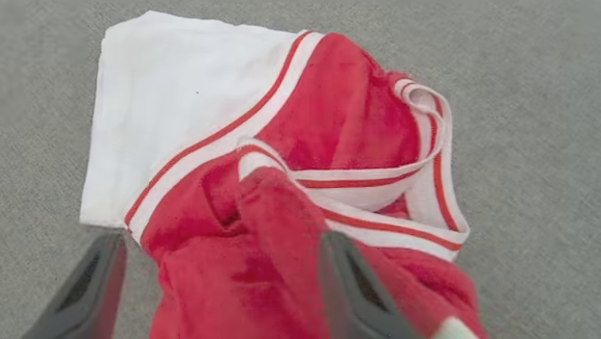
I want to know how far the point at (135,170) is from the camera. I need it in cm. About 24.6 centimetres.
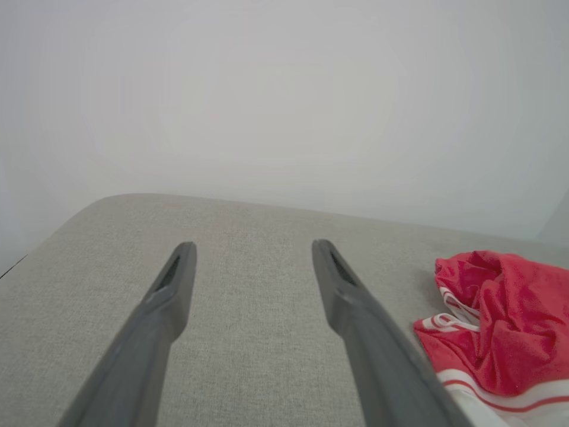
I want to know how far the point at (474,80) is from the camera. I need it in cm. About 59.3 centimetres.
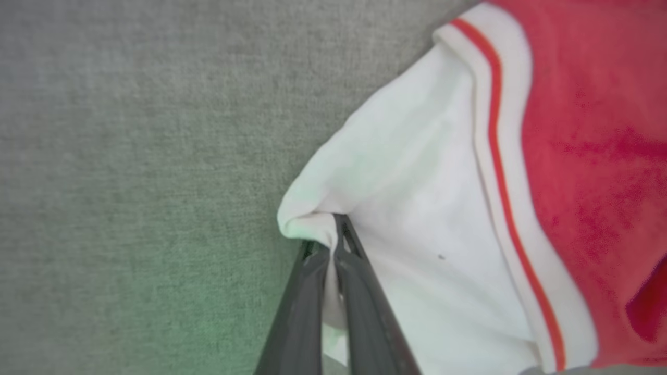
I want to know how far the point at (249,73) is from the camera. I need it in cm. About 8.4 centimetres.
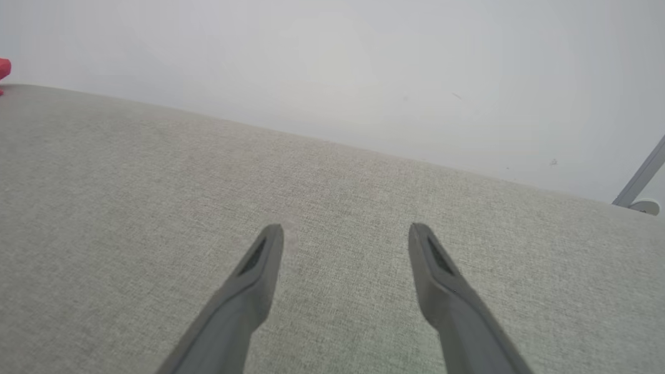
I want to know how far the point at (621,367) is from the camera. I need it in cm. About 15.4 centimetres.
